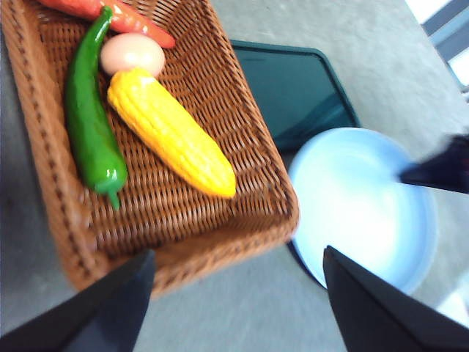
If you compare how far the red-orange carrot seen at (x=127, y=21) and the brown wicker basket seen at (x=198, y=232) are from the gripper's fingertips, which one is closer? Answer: brown wicker basket
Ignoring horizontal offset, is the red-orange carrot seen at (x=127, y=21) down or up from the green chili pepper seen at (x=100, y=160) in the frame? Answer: up
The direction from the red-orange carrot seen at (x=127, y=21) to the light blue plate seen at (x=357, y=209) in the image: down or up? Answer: down
